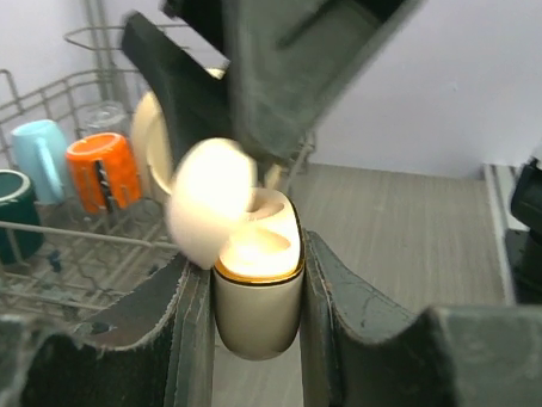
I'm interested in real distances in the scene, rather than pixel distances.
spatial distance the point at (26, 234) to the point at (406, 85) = 608 mm
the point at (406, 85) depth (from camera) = 775 mm
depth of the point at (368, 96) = 800 mm
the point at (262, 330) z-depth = 110 mm
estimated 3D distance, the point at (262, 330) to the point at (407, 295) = 460 mm
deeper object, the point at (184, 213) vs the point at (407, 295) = the point at (407, 295)
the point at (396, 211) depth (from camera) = 691 mm
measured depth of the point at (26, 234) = 552 mm
